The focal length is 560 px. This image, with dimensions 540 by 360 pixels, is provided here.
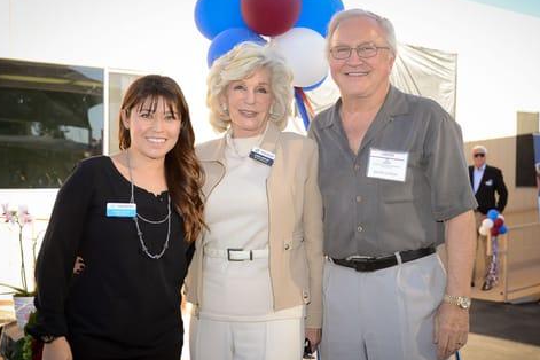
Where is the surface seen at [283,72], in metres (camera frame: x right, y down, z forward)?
(0.05, -0.39, 2.06)

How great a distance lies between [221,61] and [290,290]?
0.85 metres

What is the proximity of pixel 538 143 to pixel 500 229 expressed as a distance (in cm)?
117

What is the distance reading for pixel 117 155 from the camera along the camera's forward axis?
1861 mm

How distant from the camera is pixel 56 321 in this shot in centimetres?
164

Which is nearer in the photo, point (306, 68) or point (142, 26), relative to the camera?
point (306, 68)

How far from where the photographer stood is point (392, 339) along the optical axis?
6.04ft

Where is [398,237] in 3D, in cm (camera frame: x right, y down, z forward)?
(43, 19, 186)

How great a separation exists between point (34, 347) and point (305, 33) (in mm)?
2285

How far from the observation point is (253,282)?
6.16ft

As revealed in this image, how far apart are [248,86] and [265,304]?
768mm

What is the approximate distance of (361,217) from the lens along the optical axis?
1899mm

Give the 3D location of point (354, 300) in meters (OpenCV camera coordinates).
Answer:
(0.29, 0.41, 1.90)

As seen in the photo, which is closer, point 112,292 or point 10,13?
point 112,292

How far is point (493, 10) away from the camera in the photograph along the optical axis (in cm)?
919

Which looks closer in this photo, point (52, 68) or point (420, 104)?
point (420, 104)

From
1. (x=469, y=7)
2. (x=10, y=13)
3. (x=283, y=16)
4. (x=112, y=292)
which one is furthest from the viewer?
(x=469, y=7)

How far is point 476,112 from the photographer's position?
8788mm

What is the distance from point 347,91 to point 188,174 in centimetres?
63

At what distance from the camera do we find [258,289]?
1875 mm

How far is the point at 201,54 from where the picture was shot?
628 cm

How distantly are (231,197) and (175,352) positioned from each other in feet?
1.78

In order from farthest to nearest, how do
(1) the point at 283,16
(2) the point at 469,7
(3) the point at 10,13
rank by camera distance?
(2) the point at 469,7
(3) the point at 10,13
(1) the point at 283,16
